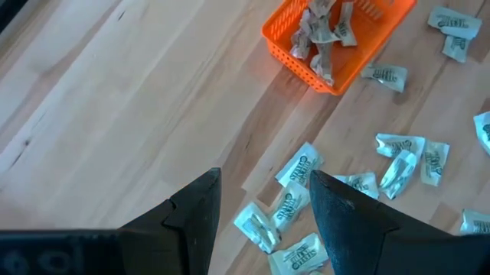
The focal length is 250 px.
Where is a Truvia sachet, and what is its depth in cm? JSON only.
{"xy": [390, 75], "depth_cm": 32.8}
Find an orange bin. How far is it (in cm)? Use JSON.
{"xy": [378, 14], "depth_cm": 32.1}
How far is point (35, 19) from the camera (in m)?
0.32
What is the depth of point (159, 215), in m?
0.07
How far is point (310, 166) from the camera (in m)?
0.31
